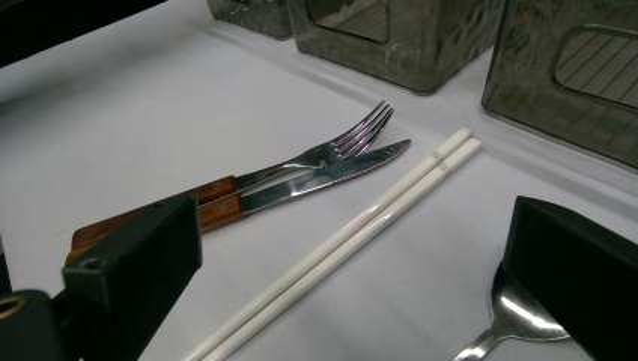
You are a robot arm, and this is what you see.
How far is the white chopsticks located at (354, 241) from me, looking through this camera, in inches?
Around 6.4 in.
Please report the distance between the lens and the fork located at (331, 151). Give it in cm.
The depth is 20.5 cm.
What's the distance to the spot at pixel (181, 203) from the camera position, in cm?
About 8.3 cm from the camera.
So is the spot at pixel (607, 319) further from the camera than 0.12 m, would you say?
no
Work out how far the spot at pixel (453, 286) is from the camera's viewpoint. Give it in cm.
Its depth is about 14.0 cm.
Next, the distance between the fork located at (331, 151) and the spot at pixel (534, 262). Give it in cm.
Close to 13.9 cm.
